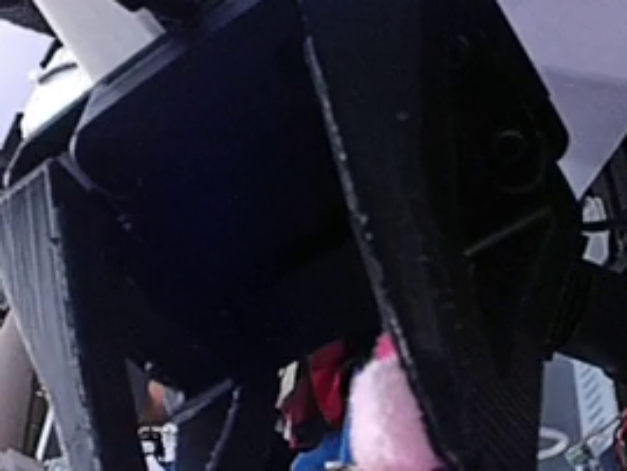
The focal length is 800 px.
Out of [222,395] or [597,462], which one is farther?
[597,462]

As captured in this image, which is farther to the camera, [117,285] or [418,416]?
[117,285]

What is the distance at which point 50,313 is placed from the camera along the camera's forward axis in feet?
0.375

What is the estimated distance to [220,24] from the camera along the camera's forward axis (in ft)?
0.429

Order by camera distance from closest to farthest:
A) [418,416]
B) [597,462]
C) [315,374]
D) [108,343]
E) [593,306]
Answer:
[418,416] → [108,343] → [593,306] → [597,462] → [315,374]

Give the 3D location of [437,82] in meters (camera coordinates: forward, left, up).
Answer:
(0.108, -0.017, 0.021)

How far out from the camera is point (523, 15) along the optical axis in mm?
577

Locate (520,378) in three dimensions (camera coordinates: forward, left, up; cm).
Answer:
(9.9, -2.6, -1.9)

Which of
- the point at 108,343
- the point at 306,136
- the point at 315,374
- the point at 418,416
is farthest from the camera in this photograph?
the point at 315,374

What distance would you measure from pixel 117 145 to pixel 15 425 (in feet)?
18.056

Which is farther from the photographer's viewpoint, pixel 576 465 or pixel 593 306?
pixel 576 465

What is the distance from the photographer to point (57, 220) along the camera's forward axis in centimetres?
12.4

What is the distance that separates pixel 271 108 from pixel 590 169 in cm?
56.7

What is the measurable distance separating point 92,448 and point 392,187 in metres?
0.052

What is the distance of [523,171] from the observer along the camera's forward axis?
0.133 m

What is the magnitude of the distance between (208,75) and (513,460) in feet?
0.270

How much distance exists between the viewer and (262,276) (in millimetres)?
159

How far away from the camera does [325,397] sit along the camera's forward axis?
30.08 inches

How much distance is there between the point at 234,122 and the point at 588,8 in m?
0.494

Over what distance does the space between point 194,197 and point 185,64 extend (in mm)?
27

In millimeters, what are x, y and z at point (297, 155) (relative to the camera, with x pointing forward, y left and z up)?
(145, 3, 15)

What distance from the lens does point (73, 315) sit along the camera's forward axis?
4.46 inches

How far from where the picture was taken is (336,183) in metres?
0.148
